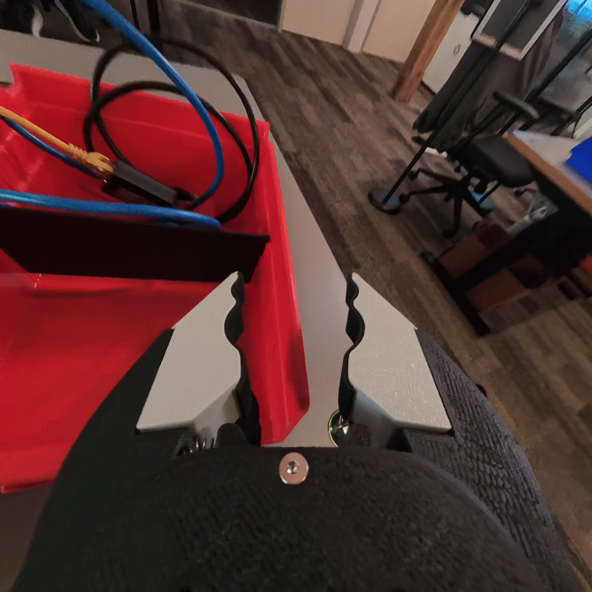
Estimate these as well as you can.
Along the camera's viewing axis, the bin near (96,352) is 20.1 cm out.
Along the camera's viewing axis, the small black switch near (144,186) is 22.3 cm out.
Along the camera's viewing axis, the office chair near (480,166) is 144.1 cm out.
Along the camera's viewing axis, the black divider near (128,246) is 19.6 cm out.
Along the camera's viewing axis, the point at (582,72) is 330.1 cm out.
Along the camera's viewing axis, the point at (401,154) is 218.2 cm out.
The point at (432,420) appears at a camera distance of 6.2 cm.
In this image, the depth of the point at (523,147) is roughly 95.4 cm.
